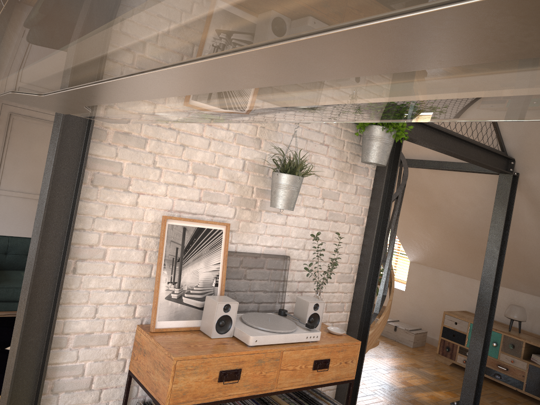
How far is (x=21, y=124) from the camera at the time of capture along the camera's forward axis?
6221 millimetres

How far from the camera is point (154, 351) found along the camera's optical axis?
2.21m

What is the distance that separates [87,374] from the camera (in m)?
2.30

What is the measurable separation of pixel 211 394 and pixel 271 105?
2129 mm

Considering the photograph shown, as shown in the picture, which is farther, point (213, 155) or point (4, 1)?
point (213, 155)

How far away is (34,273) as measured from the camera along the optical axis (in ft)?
6.61

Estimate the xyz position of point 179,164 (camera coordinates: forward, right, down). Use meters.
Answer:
(2.49, -0.48, -0.10)

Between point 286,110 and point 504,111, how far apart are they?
17cm

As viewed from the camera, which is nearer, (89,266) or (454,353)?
(89,266)

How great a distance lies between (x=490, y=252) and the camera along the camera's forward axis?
4.61 m

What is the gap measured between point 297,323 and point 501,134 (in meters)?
2.96

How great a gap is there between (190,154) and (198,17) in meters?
2.36

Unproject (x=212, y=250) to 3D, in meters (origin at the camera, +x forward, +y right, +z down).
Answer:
(2.59, -0.32, 0.37)

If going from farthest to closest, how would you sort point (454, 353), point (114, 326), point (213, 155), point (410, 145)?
1. point (454, 353)
2. point (410, 145)
3. point (213, 155)
4. point (114, 326)

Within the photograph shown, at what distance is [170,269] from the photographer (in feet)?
7.95

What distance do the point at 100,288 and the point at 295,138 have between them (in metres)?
1.44

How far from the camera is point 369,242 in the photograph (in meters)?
3.40

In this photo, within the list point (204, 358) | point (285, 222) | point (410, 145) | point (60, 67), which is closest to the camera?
point (60, 67)

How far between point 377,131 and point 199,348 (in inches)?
69.2

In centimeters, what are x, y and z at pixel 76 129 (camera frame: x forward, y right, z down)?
(211, -88, -24)

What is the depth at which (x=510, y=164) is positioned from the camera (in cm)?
459

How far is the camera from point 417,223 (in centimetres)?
641
